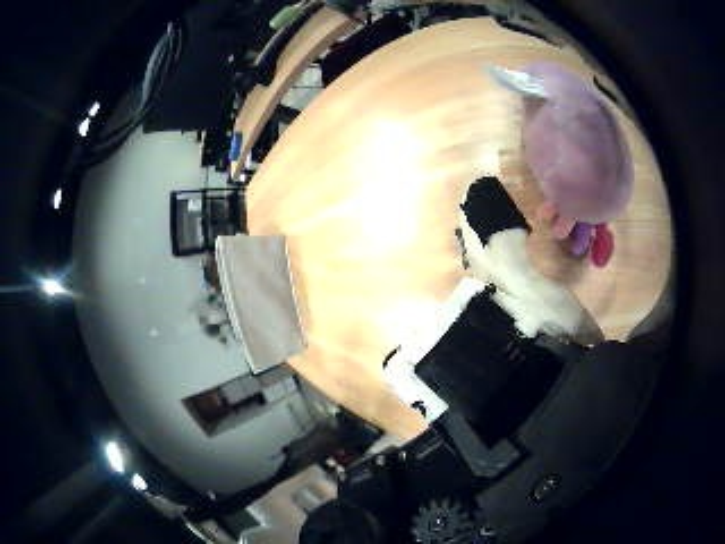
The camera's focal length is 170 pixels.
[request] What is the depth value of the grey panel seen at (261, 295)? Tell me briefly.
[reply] Measured from the camera, the grey panel seen at (261, 295) is 14.1 inches away.
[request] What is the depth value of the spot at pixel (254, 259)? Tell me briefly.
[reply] Measured from the camera, the spot at pixel (254, 259) is 13.7 inches away.
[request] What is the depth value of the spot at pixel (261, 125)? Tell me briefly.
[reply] Measured from the camera, the spot at pixel (261, 125) is 13.8 inches away.
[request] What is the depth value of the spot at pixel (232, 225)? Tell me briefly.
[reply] Measured from the camera, the spot at pixel (232, 225) is 86.2 inches away.
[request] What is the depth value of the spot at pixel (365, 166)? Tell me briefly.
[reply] Measured from the camera, the spot at pixel (365, 166) is 8.7 inches away.
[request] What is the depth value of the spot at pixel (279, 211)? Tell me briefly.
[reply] Measured from the camera, the spot at pixel (279, 211) is 16.5 inches away.
